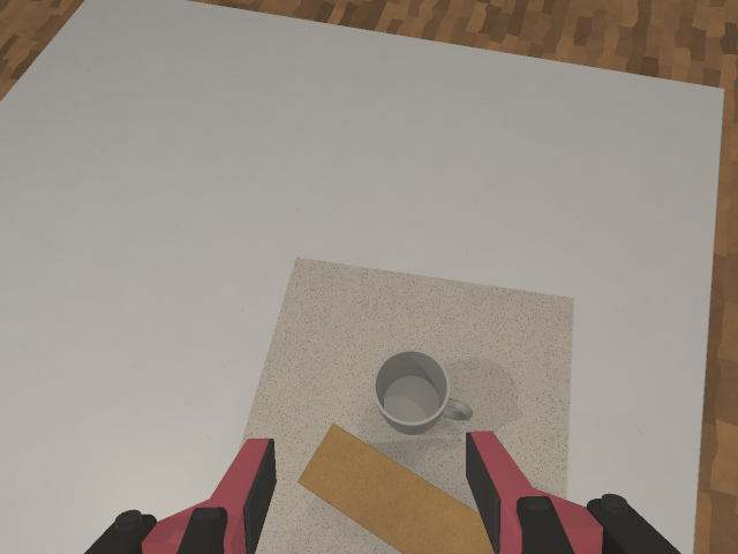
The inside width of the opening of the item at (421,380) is 2.9 inches.
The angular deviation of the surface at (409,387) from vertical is 90 degrees.
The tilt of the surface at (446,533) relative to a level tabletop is 0 degrees.
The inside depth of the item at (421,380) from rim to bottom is 3.3 inches.
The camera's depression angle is 63 degrees.
